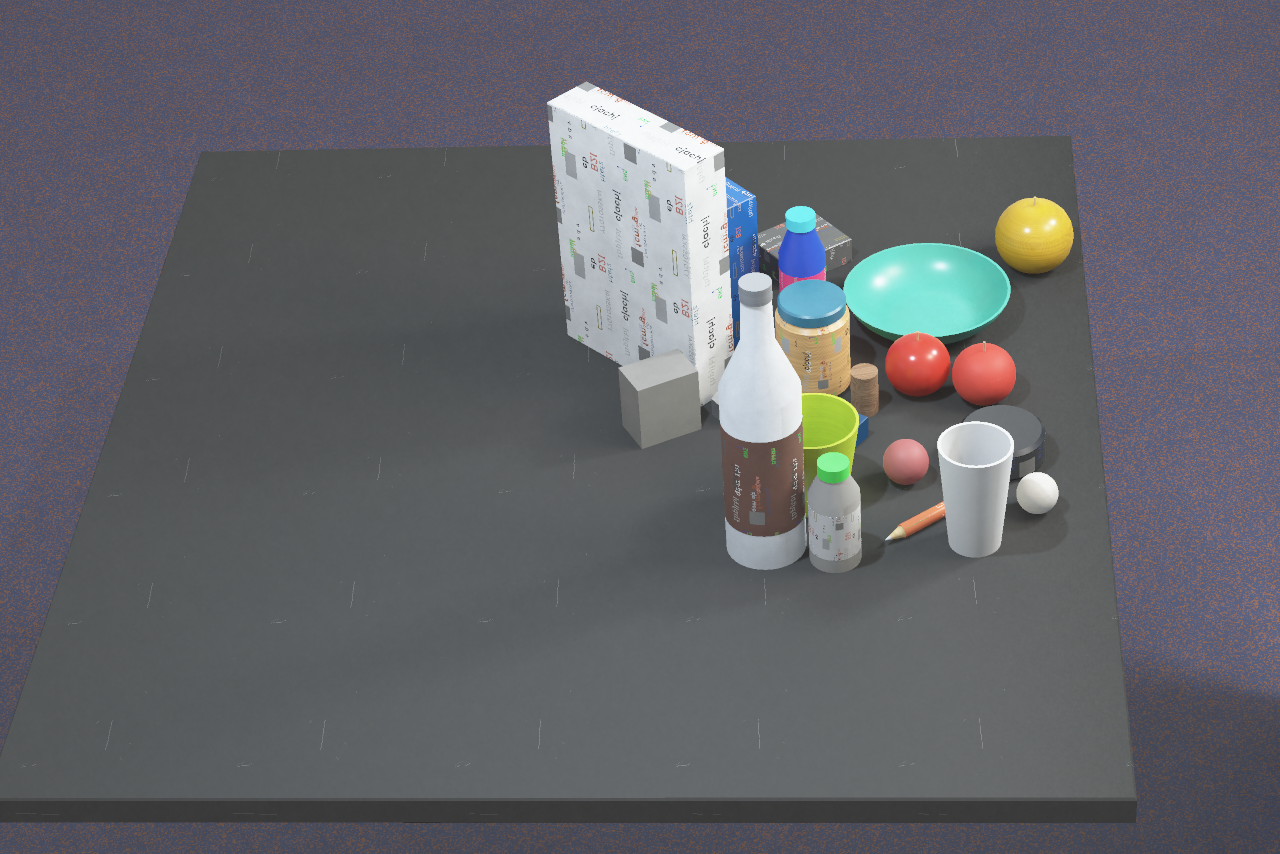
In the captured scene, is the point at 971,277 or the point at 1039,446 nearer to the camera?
the point at 1039,446

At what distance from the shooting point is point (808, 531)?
2894mm

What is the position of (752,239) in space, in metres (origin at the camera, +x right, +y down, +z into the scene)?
(0.114, -0.191, 3.086)

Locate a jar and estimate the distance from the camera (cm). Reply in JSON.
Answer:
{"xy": [815, 334], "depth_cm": 300.4}

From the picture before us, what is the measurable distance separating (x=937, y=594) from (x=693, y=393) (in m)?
0.351

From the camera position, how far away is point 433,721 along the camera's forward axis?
106.69 inches

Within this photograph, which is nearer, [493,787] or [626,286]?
[493,787]

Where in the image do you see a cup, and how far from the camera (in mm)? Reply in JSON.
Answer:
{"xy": [975, 485], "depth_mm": 2787}

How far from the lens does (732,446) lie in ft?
9.120

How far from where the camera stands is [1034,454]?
292.8cm

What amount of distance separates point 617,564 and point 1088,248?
2.127 m

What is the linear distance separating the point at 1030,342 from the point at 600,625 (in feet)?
1.985

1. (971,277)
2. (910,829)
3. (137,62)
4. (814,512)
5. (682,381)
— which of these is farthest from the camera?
(137,62)

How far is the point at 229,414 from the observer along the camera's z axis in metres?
3.102

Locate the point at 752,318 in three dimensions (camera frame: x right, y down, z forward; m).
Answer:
(0.100, -0.097, 2.709)

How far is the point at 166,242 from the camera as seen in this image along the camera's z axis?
499.8cm

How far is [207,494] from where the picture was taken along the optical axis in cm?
299.7

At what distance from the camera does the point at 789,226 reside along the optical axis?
3058 mm

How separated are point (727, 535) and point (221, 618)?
18.94 inches
